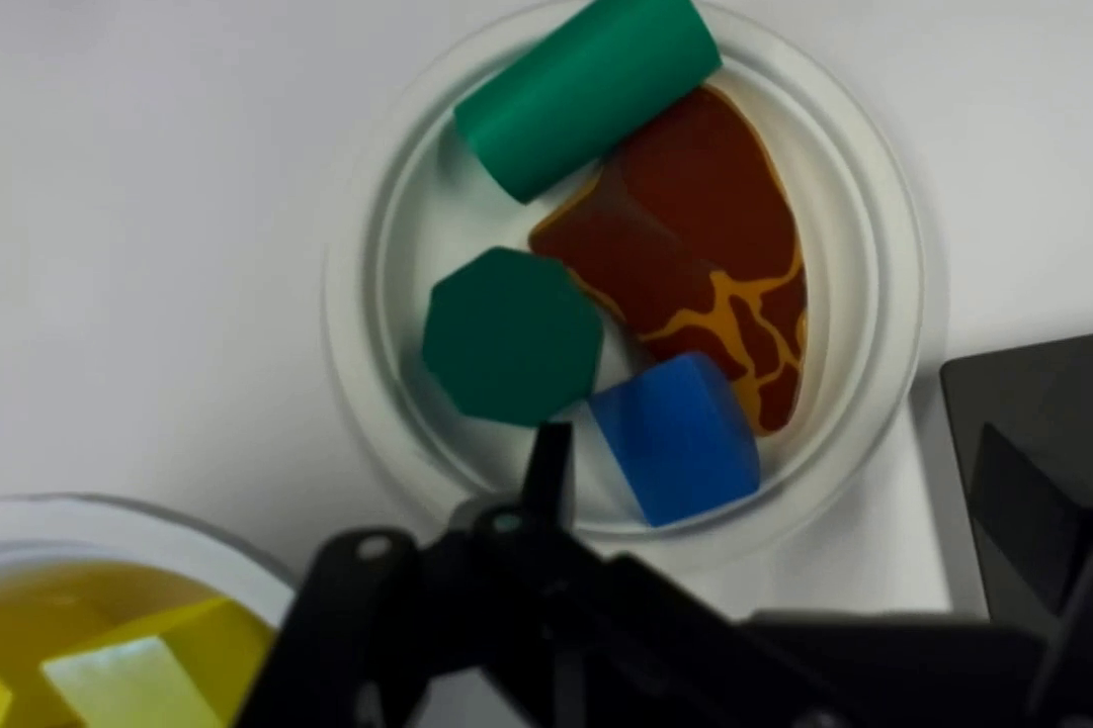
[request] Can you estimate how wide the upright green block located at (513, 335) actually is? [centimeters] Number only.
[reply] 4.0
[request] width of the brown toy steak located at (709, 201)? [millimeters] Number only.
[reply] 68
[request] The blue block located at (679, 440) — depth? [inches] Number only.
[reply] 6.6
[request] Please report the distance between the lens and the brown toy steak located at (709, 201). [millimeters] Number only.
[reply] 187
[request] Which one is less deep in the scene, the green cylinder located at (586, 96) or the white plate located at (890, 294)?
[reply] green cylinder
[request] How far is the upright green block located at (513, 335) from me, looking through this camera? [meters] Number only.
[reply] 0.164
